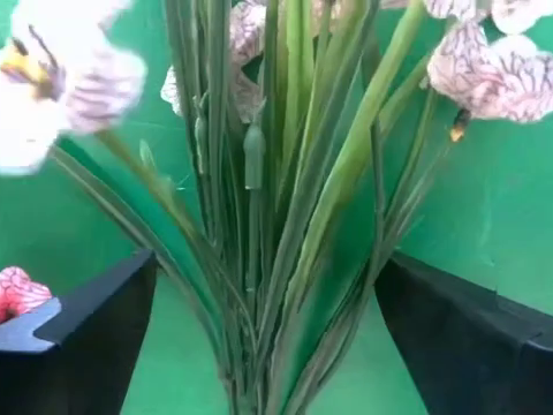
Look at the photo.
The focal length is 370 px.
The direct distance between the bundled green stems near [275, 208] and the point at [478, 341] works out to 5 centimeters.
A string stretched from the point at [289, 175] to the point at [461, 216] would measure 5 centimeters.
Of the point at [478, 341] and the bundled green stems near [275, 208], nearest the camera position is the point at [478, 341].
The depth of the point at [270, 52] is 9 centimeters.
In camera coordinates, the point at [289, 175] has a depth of 10 centimeters.
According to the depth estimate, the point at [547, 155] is 11 centimeters from the camera.
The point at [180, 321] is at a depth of 11 centimeters.
